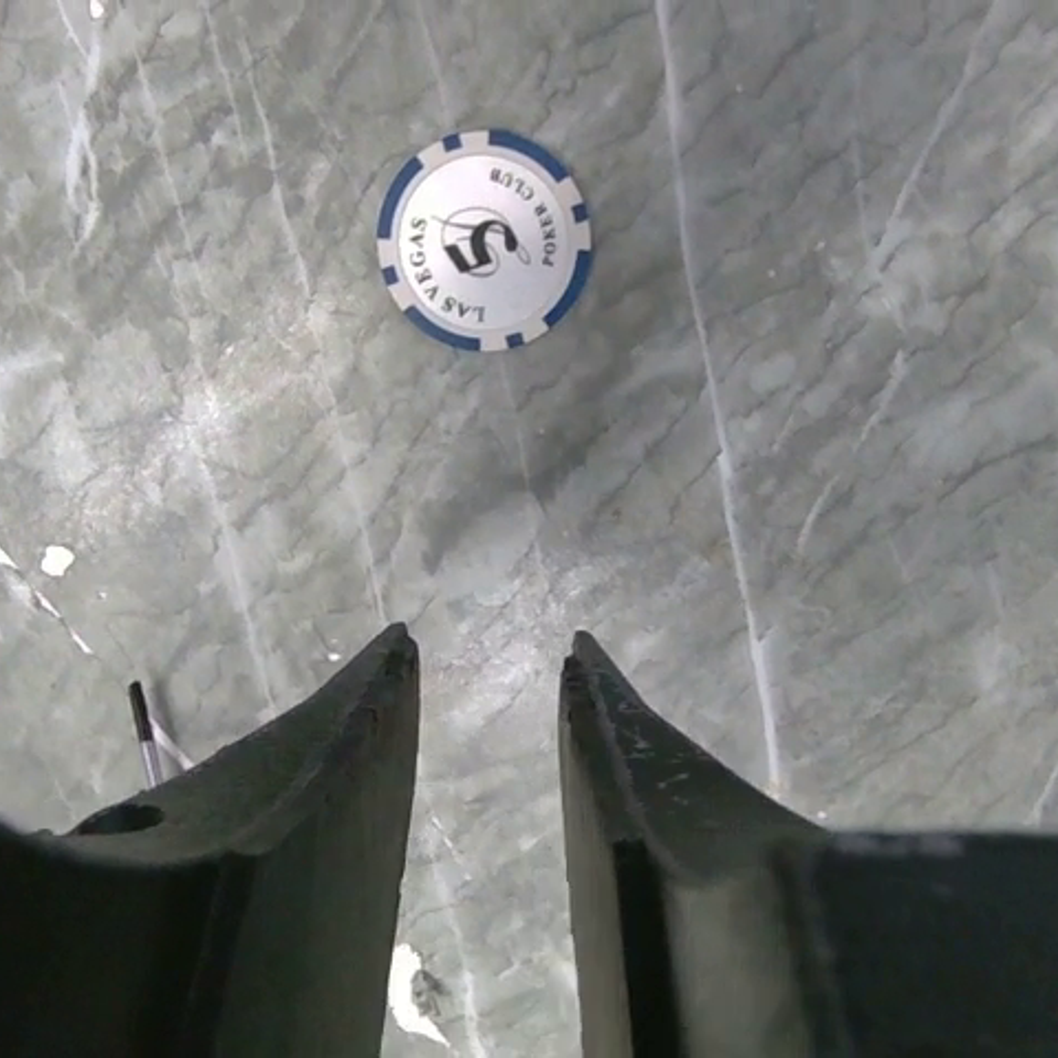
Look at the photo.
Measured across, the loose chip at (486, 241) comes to 4.1 cm.
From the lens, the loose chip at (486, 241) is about 18.1 cm away.
